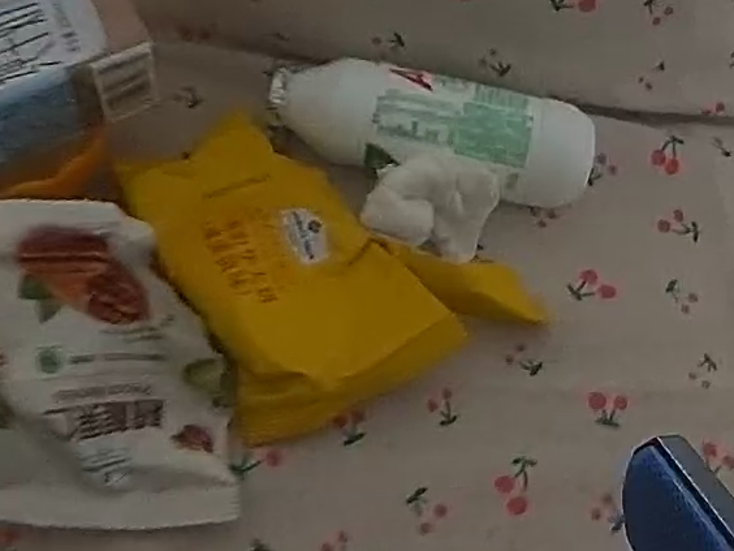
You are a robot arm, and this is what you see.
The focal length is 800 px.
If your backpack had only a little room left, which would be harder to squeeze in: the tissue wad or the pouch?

The pouch.

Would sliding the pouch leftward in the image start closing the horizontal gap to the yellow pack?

No.

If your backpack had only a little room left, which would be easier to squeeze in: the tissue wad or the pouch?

The tissue wad.

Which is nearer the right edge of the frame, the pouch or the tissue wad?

The tissue wad.

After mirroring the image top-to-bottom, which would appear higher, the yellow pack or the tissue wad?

The yellow pack.

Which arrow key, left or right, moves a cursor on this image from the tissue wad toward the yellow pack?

Left.

